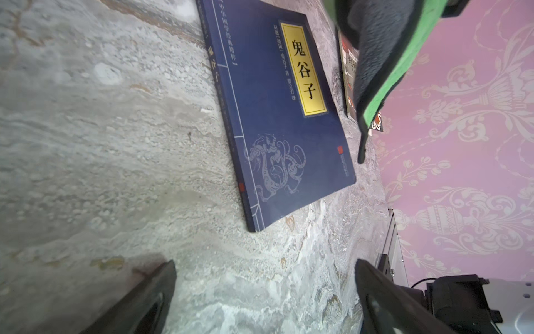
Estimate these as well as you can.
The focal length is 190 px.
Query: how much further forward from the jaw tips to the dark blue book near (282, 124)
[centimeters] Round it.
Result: Estimated 11 centimeters.
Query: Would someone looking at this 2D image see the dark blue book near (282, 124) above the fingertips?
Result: Yes.
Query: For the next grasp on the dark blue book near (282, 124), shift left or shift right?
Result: Right for the dark blue book near (282, 124).
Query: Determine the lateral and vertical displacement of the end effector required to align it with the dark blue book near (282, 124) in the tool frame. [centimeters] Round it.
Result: It's 2 centimeters right and 4 centimeters up in the gripper's frame.
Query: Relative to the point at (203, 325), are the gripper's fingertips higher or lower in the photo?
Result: In the photo, the gripper's fingertips appear higher than the point at (203, 325).
